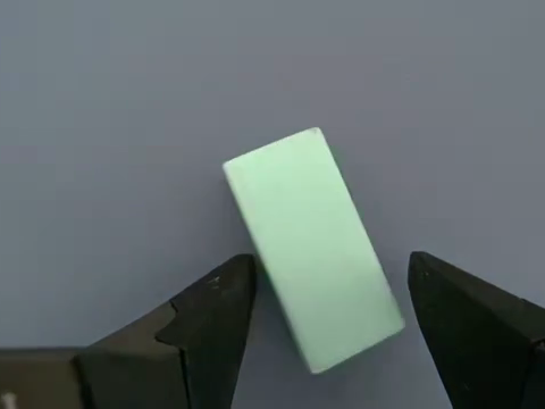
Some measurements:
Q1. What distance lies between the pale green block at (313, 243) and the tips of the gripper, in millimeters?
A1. 22

